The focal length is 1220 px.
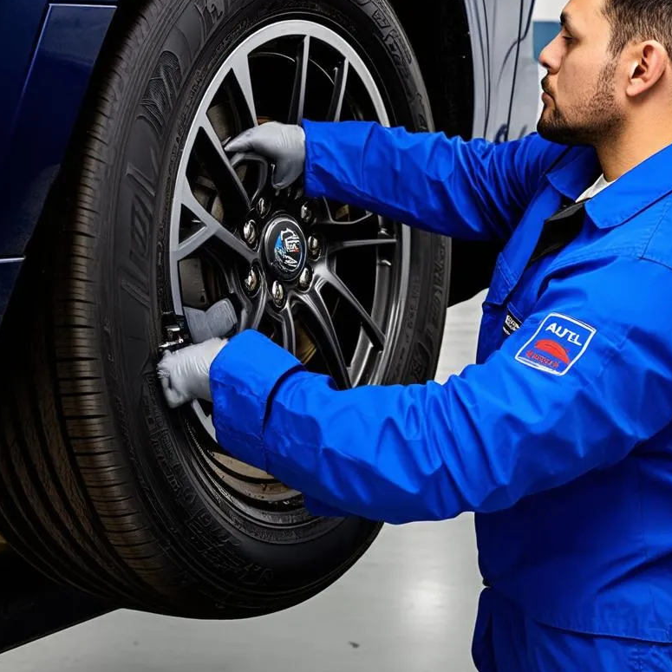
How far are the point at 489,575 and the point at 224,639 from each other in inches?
49.3

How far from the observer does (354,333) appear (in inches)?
73.8

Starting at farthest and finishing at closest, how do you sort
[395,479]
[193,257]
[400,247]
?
1. [400,247]
2. [193,257]
3. [395,479]

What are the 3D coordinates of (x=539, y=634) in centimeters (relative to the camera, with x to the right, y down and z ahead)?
(24, 35, 145)

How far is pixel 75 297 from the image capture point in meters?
1.25

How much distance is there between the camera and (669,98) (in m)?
1.42

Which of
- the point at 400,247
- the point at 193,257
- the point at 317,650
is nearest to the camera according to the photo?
the point at 193,257

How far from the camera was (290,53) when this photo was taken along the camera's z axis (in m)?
1.62

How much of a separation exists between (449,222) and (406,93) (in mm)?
205

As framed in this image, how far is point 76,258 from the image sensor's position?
49.0 inches

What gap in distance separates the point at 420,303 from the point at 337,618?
111cm

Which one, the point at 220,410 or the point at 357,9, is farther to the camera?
the point at 357,9

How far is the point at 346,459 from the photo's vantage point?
1.27 metres

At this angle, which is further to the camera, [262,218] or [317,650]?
[317,650]

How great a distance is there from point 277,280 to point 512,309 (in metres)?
0.31

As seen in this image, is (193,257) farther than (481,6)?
No

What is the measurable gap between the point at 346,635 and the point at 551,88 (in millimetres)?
1522

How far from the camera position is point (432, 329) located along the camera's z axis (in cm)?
193

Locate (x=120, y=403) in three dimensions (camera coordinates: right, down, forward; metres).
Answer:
(-0.23, 0.07, 1.30)

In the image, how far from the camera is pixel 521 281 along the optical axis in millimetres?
1504

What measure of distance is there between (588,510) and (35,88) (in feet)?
2.53

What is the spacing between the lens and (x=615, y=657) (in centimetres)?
139

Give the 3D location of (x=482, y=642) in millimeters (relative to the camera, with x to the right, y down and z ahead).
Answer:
(196, 410, 1627)
